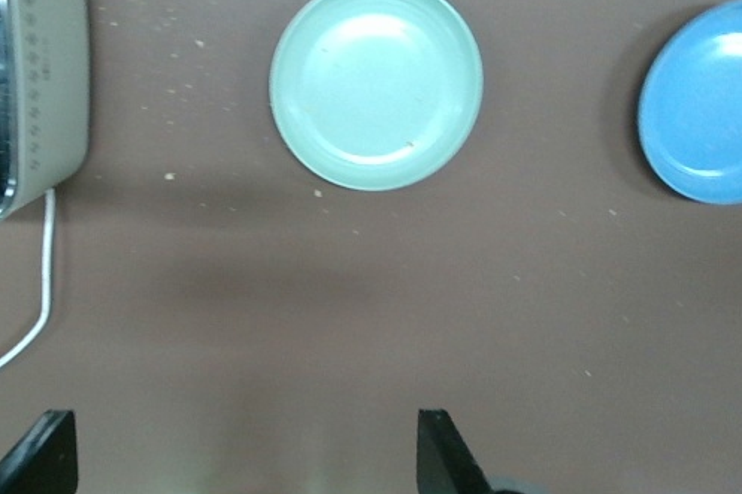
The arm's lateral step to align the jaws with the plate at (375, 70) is 9.7 cm to the right.
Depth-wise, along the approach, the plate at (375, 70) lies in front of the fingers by 41.0 cm.
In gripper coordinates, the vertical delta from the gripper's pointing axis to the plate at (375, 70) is 15.5 cm up.
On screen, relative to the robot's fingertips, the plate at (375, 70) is higher.
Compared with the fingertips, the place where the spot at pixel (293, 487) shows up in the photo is lower.
